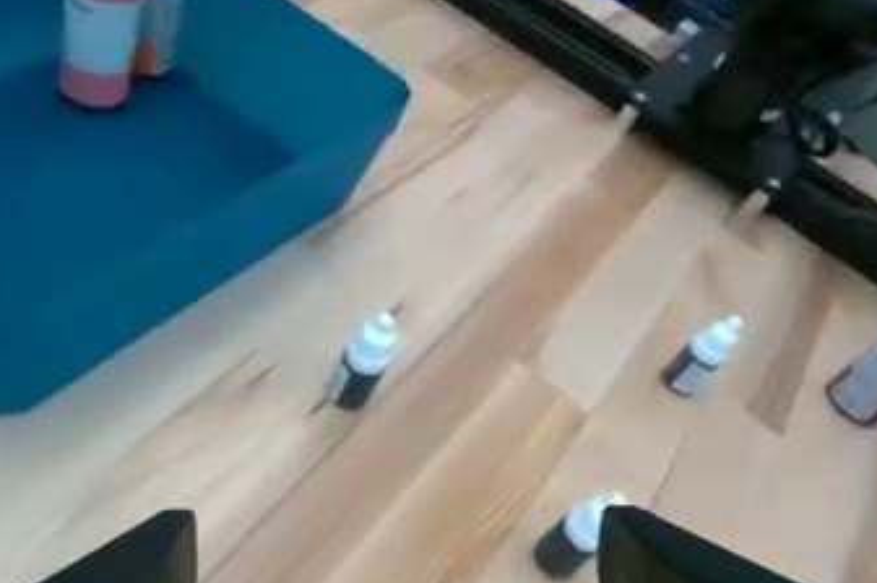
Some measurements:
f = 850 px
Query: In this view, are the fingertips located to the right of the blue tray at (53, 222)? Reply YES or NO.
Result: YES
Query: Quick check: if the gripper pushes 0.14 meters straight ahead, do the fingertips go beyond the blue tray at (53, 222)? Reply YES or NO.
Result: NO
